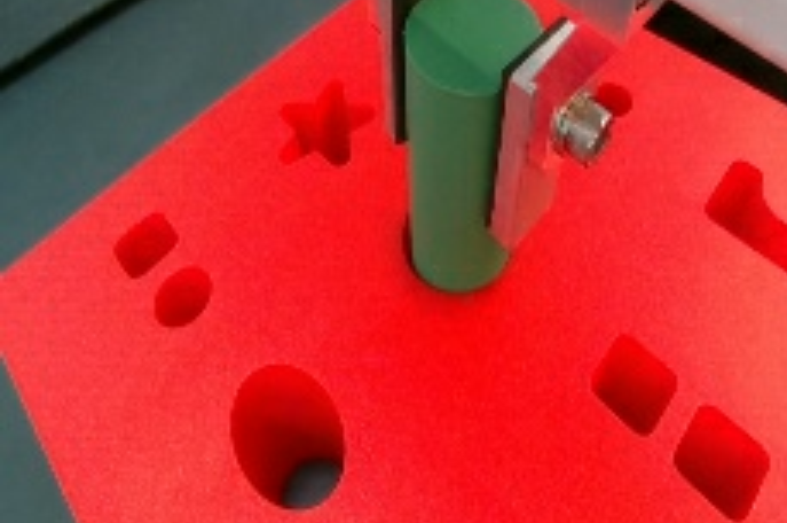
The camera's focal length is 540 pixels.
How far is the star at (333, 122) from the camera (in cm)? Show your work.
Real span ≈ 3.3 cm
Opposite edges: (286, 122), (369, 122)
Span in the image = 369 − 286 = 83 px
Distance from the camera = focal length × real span / span in the image = 540 × 3.3 / 83 = 21.5 cm
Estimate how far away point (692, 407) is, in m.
0.14
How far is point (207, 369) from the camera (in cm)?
15.4
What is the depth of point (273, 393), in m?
0.16
